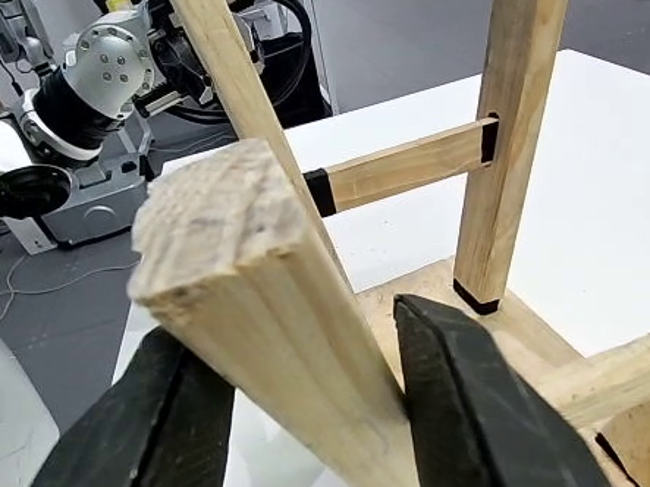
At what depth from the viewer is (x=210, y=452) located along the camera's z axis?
7.0 cm

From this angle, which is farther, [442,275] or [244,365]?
[442,275]

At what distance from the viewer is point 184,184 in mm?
85

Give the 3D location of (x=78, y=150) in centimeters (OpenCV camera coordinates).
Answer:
(-21.0, -7.8, 38.9)

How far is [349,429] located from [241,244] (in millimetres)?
46

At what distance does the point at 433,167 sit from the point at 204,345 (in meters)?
0.177

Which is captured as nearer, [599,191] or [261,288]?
[261,288]

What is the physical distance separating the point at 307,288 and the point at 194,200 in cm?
2.8

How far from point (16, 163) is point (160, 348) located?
14.99 inches

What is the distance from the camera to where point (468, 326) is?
75 mm

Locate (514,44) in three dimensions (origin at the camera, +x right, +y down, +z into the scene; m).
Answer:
(0.081, -0.085, 0.200)

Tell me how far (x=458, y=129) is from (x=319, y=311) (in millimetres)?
177

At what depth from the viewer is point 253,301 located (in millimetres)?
63

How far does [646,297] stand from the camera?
1.004 ft

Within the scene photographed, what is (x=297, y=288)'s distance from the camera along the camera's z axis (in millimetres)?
64

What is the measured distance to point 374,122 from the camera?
2.195 feet

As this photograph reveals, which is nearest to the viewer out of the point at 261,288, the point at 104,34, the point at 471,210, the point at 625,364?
the point at 261,288

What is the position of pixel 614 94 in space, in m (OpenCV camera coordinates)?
(0.346, -0.177, 0.553)

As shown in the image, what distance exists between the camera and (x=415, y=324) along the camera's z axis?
8.3 cm

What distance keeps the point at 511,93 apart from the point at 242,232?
187 millimetres

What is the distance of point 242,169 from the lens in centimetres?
8.3

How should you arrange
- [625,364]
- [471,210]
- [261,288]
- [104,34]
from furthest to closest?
[104,34] → [471,210] → [625,364] → [261,288]

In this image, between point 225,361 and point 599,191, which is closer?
point 225,361
